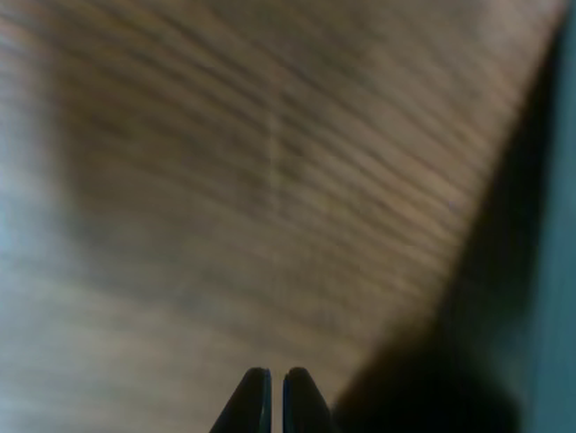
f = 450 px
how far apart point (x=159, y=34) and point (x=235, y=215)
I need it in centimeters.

About 4.6 centimeters.

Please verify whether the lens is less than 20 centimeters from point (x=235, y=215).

Yes

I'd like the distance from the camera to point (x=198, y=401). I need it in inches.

Estimated at 5.4 inches.

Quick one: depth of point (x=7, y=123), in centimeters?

Point (x=7, y=123) sits about 8.6 centimeters away.

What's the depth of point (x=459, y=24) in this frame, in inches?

About 4.9 inches from the camera.

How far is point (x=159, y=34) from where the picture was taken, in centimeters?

Around 9.2 centimeters.

